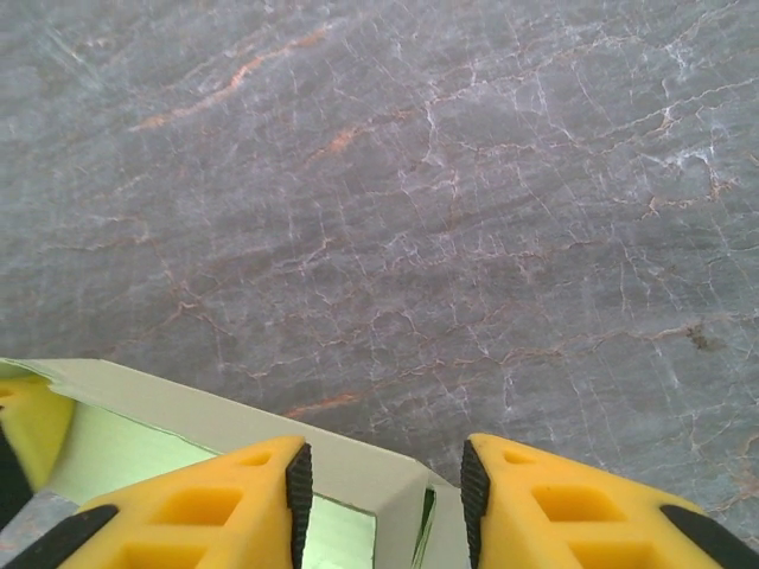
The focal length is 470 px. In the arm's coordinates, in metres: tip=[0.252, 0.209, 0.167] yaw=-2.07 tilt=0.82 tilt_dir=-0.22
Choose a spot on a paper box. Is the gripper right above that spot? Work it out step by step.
Paper box: pixel (146, 438)
Going straight down, the gripper lands at: (471, 445)
Gap right in the picture ≈ -0.092 m
Gap up in the picture ≈ 0.003 m
Picture right, in the arm's axes = (cos(yaw), sin(yaw)) = (cos(-2.07), sin(-2.07)) = (-0.479, -0.878)
Picture up, in the arm's axes = (-sin(yaw), cos(yaw)) = (0.878, -0.479)
Move = gap right * picture right + gap up * picture up = -0.092 * (-0.479, -0.878) + 0.003 * (0.878, -0.479) = (0.047, 0.079) m
Goal = tip + move = (0.252, 0.209) + (0.047, 0.079) = (0.299, 0.288) m
Length of the move = sqrt(0.047^2 + 0.079^2) = 0.092 m
Lined up (within 0.02 m)? 0.092 >= 0.02, so no
